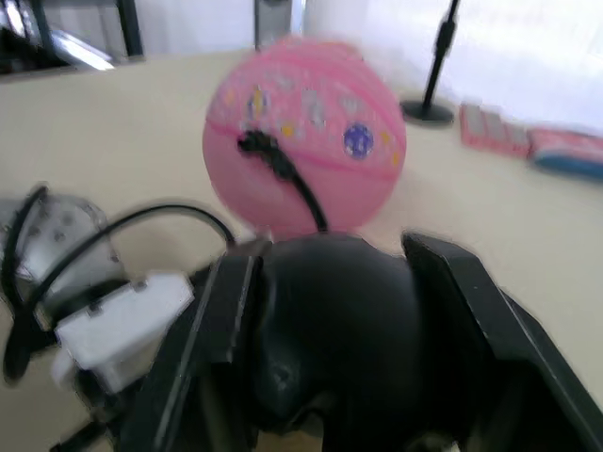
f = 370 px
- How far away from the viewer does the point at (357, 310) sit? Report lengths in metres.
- 0.066 metres.
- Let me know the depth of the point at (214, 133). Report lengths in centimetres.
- 27.4 centimetres.
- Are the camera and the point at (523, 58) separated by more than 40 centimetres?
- Yes.
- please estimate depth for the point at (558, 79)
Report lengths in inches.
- 24.5 inches.
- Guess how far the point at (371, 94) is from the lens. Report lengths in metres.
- 0.267 metres.
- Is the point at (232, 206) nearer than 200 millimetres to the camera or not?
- No.
